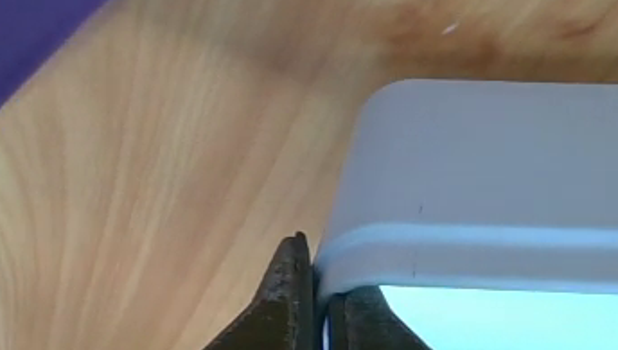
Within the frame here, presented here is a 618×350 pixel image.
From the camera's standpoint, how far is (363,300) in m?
0.109

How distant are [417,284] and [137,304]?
0.160 meters

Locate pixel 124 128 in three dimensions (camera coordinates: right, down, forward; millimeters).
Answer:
(-48, -12, 204)

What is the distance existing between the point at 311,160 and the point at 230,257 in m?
0.048

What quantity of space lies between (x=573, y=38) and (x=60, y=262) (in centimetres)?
16.6

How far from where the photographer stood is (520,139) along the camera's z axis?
5.37 inches

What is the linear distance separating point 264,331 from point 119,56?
4.36 inches

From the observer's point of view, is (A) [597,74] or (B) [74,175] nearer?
(A) [597,74]

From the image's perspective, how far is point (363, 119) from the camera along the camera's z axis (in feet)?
0.499

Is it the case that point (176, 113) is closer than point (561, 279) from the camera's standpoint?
No

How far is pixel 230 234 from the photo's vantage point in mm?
226

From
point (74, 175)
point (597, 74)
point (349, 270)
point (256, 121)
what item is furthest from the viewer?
point (74, 175)

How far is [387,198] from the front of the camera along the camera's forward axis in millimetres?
124

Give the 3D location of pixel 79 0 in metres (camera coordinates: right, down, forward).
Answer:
(-0.043, -0.033, 0.147)

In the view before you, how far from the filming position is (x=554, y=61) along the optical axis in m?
0.172

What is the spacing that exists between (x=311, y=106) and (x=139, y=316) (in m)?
0.108

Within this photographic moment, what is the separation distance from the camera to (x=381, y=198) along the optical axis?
0.409ft

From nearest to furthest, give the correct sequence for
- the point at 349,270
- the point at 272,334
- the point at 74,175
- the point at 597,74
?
the point at 272,334 → the point at 349,270 → the point at 597,74 → the point at 74,175

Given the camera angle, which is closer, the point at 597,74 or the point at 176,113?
the point at 597,74

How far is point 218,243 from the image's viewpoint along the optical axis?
22.9cm

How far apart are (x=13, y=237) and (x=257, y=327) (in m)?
0.164

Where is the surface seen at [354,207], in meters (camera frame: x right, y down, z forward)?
(0.007, 0.005, 0.125)

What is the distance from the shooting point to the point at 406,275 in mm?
114
